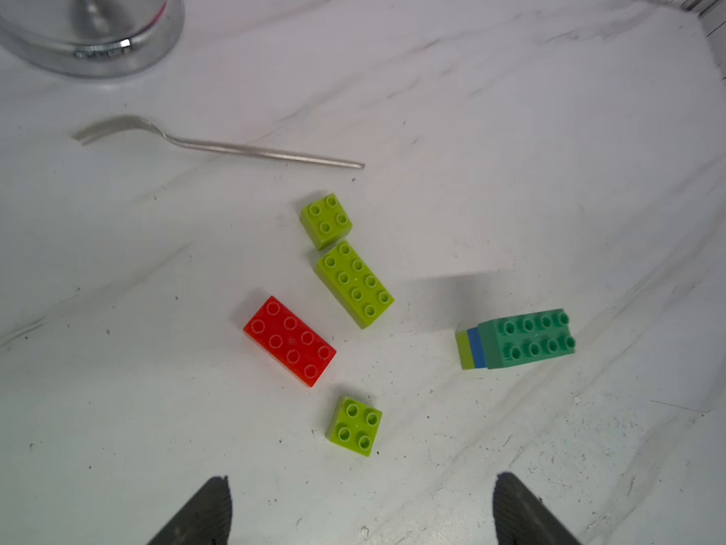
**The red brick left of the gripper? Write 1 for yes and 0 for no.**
1

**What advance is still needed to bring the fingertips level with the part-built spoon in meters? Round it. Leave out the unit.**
0.15

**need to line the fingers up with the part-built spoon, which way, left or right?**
right

